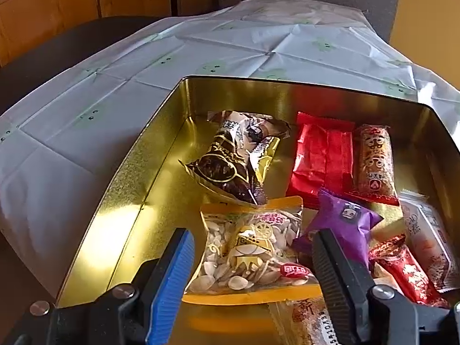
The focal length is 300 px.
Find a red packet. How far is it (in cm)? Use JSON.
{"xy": [325, 140], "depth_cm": 27.9}
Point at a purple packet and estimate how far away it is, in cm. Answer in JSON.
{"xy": [351, 222], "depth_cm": 18.6}
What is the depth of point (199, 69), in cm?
42.3
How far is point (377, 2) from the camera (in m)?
0.84
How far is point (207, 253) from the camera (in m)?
0.18
